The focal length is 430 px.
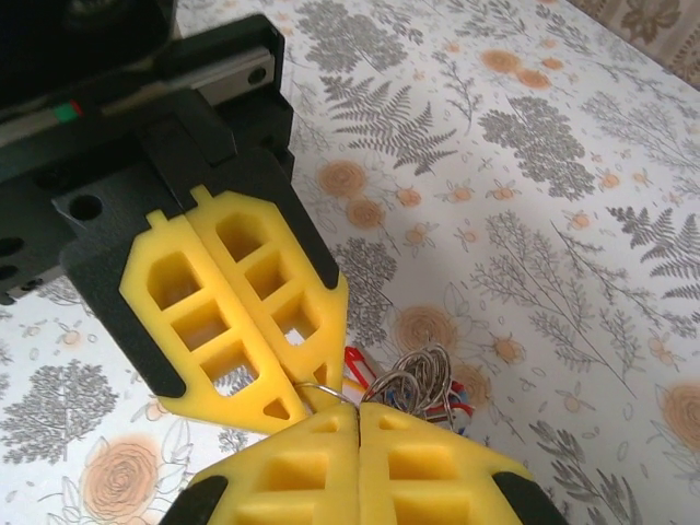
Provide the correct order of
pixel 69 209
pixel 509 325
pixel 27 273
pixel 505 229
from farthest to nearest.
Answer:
pixel 505 229, pixel 509 325, pixel 27 273, pixel 69 209

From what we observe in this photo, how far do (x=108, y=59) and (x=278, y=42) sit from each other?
0.144ft

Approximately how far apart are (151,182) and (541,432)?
0.822 feet

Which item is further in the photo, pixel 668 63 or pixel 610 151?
pixel 668 63

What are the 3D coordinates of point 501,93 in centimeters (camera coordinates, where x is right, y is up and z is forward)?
(14.7, 16.7, 42.1)

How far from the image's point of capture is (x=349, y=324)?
0.284 metres

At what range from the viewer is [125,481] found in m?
0.231

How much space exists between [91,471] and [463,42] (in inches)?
19.83

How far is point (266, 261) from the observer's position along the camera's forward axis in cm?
10.2

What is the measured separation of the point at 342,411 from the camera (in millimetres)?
84

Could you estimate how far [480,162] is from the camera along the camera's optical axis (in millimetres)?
369

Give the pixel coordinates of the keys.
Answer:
(421, 377)

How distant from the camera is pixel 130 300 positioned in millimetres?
88

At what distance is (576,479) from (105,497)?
0.259 metres

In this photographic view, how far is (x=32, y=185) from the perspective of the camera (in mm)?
89

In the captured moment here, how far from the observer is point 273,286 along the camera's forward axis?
11.0cm

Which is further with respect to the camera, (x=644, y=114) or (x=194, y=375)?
(x=644, y=114)

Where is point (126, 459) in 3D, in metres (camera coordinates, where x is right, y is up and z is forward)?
(-0.127, -0.111, 0.237)
